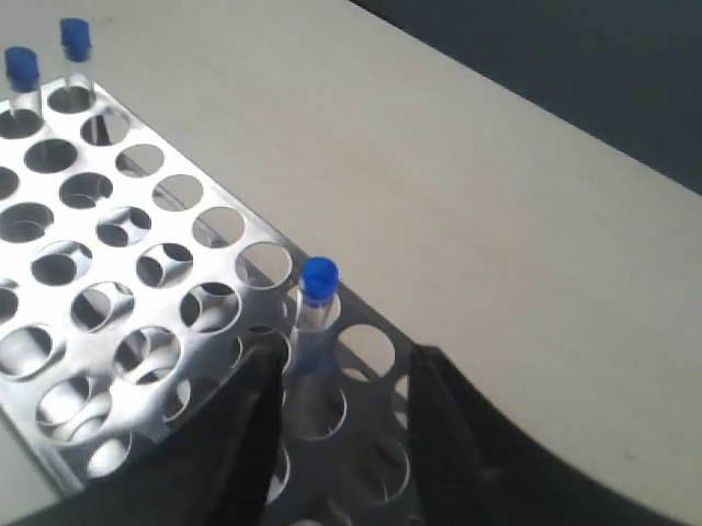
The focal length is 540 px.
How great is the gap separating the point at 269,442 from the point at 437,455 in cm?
2.9

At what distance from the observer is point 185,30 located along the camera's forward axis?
46.3 centimetres

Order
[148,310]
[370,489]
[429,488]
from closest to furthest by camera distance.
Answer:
[429,488]
[370,489]
[148,310]

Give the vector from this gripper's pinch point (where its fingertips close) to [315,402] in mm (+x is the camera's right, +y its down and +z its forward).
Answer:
(-11, 23, 62)

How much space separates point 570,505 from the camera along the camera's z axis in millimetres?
63

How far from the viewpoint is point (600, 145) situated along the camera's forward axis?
431mm

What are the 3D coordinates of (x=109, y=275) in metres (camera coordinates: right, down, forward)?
(-0.089, 0.013, 0.202)

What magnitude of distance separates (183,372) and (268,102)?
0.277 metres

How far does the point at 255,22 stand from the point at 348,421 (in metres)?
0.408

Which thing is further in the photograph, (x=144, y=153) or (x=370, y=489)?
(x=144, y=153)

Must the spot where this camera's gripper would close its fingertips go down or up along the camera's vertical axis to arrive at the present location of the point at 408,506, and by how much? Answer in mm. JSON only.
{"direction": "down", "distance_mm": 47}

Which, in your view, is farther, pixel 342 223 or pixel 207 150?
pixel 207 150

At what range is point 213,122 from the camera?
0.393 meters

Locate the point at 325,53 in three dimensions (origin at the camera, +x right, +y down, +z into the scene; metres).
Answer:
(-0.021, -0.162, 0.467)

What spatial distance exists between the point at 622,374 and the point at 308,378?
0.201m

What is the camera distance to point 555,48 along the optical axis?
1.452 ft

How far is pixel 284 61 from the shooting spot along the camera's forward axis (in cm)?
45.2

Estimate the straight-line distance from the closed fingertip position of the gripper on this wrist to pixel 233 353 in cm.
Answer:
7.9

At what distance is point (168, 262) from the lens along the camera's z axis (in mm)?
219

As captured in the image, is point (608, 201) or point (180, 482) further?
point (608, 201)

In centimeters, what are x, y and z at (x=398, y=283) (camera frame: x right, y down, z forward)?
(2.9, 2.5, 32.1)

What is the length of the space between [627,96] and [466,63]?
14.3cm

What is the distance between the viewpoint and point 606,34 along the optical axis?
0.414 m

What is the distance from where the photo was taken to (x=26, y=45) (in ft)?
1.387

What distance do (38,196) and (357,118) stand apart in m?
0.247

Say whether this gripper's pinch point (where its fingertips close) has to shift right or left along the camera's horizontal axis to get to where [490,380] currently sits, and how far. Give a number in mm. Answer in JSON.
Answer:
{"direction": "right", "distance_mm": 75}

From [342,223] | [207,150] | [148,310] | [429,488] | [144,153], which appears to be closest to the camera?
[429,488]
